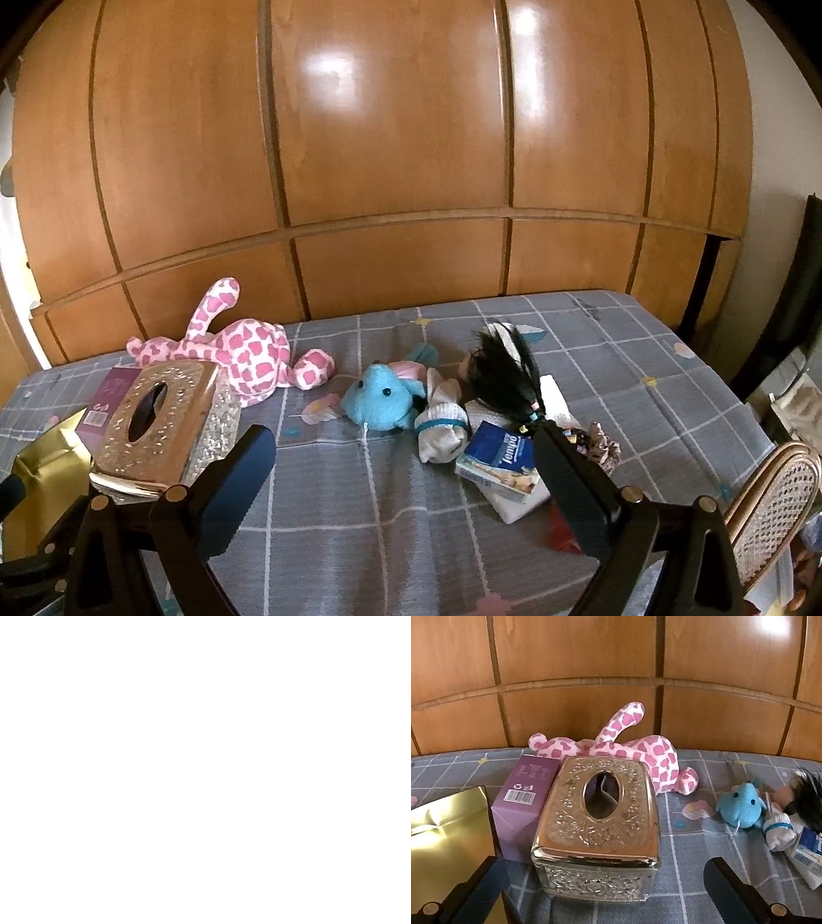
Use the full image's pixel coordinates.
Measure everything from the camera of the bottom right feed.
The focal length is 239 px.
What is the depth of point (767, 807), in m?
0.351
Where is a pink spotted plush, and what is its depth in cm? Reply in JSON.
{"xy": [633, 750], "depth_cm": 33.6}
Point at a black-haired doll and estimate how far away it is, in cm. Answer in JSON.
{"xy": [807, 795], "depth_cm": 30.6}
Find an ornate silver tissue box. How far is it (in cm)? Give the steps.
Position in the image: (601, 824)
Edges: (538, 826), (658, 832)
Apparent size = sqrt((658 - 538)^2 + (832 - 826)^2) = 120 px
Actual size ≈ 11.9 cm
Depth = focal length * actual size / apparent size = 239 * 11.9 / 120 = 23.7 cm
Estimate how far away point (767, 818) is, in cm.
34.3
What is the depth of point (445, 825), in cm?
37.0
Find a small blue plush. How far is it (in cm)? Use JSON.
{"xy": [742, 806], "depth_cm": 33.6}
